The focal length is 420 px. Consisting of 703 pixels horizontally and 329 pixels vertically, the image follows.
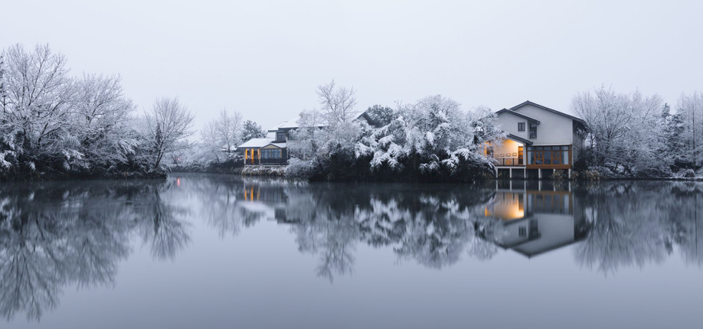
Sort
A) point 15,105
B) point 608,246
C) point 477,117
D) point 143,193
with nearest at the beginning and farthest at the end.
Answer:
point 608,246, point 143,193, point 15,105, point 477,117

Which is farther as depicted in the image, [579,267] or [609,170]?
[609,170]

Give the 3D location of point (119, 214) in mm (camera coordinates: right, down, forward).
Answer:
(-5633, 1215, 10030)

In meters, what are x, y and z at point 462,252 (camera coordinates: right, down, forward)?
(1.64, 1.31, 6.32)

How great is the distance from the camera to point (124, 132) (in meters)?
32.2

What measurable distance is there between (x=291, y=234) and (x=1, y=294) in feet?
14.7

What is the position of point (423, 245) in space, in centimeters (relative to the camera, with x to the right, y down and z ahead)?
(114, 129, 676)

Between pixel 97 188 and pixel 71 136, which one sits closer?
pixel 97 188

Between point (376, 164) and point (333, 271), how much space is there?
821 inches

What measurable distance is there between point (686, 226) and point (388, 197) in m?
8.89

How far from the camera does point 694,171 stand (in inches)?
1293

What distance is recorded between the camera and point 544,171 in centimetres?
3402

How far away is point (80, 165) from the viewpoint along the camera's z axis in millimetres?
27495

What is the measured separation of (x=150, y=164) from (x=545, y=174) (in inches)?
1245

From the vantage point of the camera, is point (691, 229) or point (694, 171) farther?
point (694, 171)

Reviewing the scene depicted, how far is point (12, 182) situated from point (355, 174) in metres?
19.6

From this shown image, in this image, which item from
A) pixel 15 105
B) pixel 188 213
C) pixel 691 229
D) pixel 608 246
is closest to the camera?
pixel 608 246

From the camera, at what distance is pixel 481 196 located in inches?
649

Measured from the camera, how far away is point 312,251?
644 cm

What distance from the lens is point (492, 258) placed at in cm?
595

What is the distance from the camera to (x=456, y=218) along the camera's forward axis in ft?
32.2

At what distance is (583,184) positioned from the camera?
84.2 ft

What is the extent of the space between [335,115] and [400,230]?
2323cm
